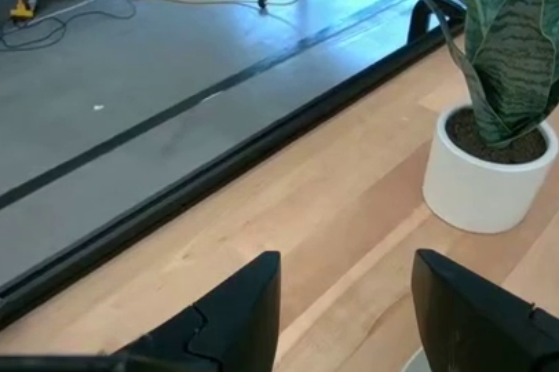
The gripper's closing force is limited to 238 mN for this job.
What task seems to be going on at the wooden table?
Possibly reaching for a tabletop object

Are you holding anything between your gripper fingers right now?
No, there is nothing between the fingers.

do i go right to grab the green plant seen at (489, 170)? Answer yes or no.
yes

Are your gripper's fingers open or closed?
Open

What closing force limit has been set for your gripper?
238 mN

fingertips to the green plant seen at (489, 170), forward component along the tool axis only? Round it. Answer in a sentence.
The green plant seen at (489, 170) is 22 cm ahead.

